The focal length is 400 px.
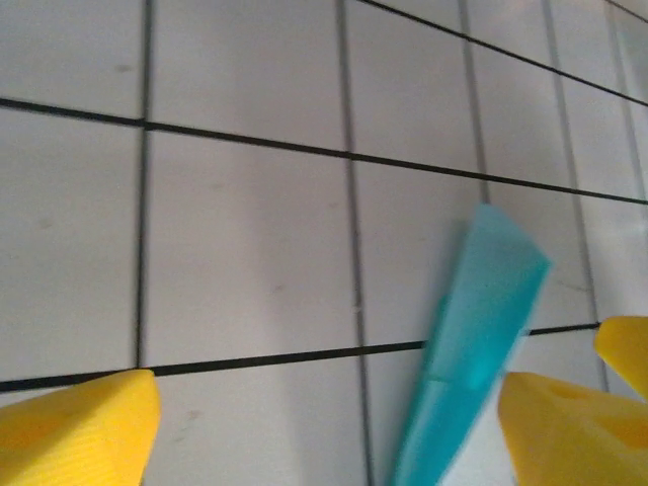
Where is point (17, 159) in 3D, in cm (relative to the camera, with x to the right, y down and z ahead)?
(-11.0, -3.1, 14.4)

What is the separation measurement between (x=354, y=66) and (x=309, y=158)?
0.07 meters

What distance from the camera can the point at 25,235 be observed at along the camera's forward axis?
0.14 metres

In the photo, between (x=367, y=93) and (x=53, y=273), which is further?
(x=367, y=93)

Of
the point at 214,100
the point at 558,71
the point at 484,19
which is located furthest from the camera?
the point at 558,71

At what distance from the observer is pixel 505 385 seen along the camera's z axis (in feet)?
0.30

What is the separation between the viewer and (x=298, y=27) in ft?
0.69

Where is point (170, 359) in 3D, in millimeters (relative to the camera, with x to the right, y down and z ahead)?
(-59, 45, 156)

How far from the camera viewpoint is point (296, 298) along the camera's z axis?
184 millimetres

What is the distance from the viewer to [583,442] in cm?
6.5

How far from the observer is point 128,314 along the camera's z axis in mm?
152

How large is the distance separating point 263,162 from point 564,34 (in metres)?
0.31

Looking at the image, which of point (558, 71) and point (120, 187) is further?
point (558, 71)

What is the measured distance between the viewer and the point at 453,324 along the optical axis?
0.22m

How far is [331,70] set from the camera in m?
0.22

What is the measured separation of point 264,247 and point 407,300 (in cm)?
8.3

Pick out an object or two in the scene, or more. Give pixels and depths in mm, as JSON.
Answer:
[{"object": "plane", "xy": [476, 334], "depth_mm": 230}]

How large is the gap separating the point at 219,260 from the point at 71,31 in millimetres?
109
